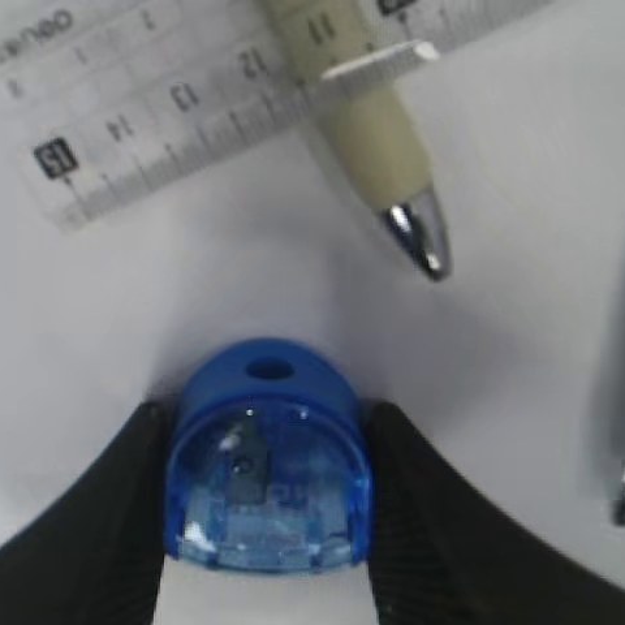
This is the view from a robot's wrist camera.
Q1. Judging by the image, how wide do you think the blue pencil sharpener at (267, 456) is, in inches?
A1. 1.2 inches

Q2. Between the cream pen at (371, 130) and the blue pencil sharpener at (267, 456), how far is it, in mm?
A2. 53 millimeters

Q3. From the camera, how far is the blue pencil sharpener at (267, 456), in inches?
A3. 4.0 inches

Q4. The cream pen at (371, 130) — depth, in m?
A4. 0.091 meters

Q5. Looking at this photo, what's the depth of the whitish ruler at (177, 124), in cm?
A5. 8.9 centimeters

